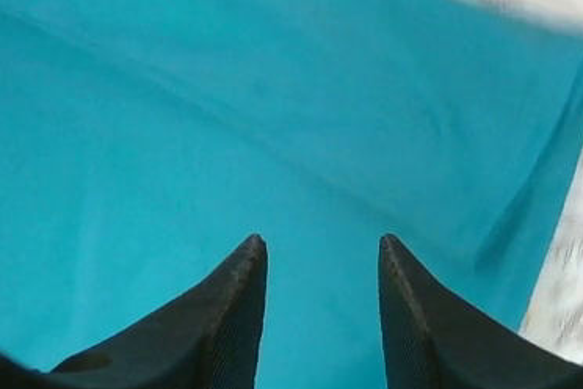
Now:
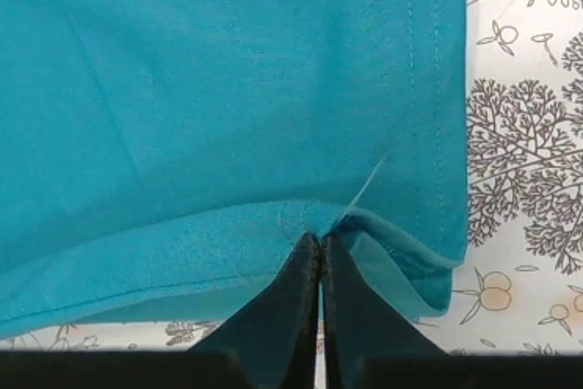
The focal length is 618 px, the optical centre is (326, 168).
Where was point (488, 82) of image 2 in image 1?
out of view
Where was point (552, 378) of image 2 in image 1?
on the gripper
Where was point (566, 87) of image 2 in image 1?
out of view
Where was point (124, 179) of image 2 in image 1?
out of view
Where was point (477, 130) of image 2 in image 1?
out of view
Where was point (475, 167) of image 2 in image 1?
out of view
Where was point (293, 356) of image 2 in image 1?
on the gripper
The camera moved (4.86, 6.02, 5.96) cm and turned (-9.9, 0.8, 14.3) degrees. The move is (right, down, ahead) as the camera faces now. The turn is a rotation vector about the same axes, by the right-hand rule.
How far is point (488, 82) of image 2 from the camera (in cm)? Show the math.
Match in image 1: out of view, so can't triangulate
Estimated depth ≈ 20.8 cm
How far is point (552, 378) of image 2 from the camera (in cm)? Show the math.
Match in image 1: it moves with the camera, so can't triangulate
Estimated depth ≈ 3.3 cm
